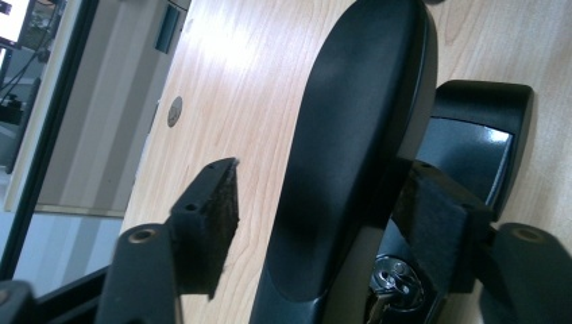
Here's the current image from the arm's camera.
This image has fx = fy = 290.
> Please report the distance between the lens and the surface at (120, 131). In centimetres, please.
That's 133.2 centimetres.
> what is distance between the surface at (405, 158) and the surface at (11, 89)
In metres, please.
2.021 metres or so.
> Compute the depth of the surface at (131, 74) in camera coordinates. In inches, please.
That's 51.9 inches.
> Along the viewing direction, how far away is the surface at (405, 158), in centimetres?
It's 6.7 centimetres away.
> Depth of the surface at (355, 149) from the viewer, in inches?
Its depth is about 3.0 inches.
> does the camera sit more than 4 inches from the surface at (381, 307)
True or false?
True
